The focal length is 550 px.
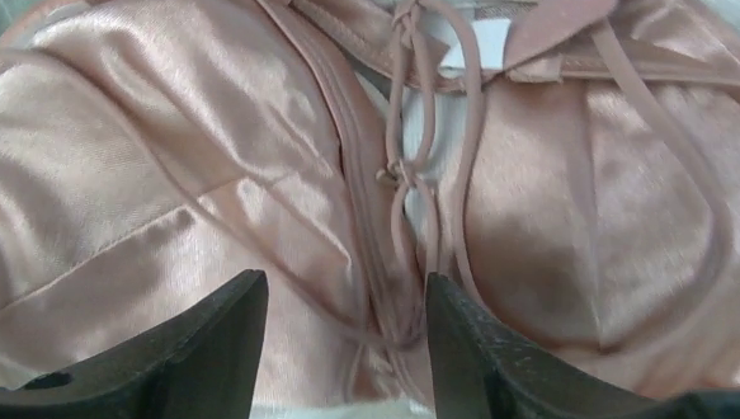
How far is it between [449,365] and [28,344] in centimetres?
13.9

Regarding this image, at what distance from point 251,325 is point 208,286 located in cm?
4.8

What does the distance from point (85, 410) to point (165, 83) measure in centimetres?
11.1

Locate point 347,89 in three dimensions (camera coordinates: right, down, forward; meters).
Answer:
(-0.006, -0.034, 0.154)

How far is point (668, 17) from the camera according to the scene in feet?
0.468

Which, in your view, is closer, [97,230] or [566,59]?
[566,59]

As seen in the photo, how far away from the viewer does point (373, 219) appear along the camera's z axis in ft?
0.520

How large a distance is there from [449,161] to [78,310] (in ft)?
0.410

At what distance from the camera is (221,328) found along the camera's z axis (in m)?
0.101

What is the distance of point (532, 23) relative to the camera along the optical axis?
13.5 centimetres

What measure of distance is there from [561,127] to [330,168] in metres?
0.060

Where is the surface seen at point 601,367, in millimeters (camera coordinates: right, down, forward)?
(59, 40, 139)

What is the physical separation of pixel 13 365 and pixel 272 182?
10.4 centimetres

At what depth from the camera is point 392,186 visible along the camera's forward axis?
16.2cm

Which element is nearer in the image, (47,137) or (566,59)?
(566,59)

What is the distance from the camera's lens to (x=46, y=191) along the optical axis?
0.158m

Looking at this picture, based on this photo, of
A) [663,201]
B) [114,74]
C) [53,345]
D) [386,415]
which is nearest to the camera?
[663,201]

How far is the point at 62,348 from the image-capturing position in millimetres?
172

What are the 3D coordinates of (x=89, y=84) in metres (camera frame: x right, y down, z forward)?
(-0.076, -0.034, 0.148)

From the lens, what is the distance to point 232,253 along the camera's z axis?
0.167 meters

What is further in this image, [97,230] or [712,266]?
[97,230]

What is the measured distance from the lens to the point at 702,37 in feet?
0.464

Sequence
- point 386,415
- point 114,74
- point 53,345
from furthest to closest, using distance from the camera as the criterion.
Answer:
point 386,415, point 53,345, point 114,74
